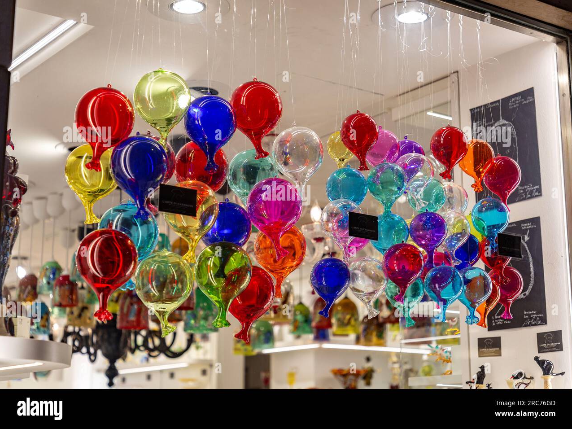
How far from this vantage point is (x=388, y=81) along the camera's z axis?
389cm

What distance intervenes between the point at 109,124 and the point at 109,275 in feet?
1.50

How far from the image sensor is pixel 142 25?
3342 millimetres

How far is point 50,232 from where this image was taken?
629 cm

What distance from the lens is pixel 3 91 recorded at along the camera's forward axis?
183cm

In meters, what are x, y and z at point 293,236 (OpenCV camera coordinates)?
(0.02, 0.07, 2.47)

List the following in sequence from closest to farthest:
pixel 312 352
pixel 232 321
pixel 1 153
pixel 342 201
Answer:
pixel 1 153, pixel 342 201, pixel 232 321, pixel 312 352

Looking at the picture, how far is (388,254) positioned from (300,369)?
6.19m

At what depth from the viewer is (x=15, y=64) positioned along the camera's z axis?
353 centimetres

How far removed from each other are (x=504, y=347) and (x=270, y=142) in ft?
6.19

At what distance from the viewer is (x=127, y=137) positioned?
2.16 metres

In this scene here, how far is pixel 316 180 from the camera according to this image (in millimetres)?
5242

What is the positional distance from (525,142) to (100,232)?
232 cm

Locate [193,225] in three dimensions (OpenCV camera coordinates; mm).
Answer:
(-285, 35, 2229)

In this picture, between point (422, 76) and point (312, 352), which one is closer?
point (422, 76)

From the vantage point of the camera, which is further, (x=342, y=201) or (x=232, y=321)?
(x=232, y=321)

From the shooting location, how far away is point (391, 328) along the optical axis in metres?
8.30

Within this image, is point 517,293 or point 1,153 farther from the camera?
point 517,293

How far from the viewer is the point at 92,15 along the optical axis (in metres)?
3.23

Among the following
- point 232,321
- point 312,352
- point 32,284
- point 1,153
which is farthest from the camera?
point 312,352

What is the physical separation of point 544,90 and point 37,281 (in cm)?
364

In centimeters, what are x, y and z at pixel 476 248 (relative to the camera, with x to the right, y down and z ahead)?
(75, 13, 284)

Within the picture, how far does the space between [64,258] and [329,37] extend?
474cm
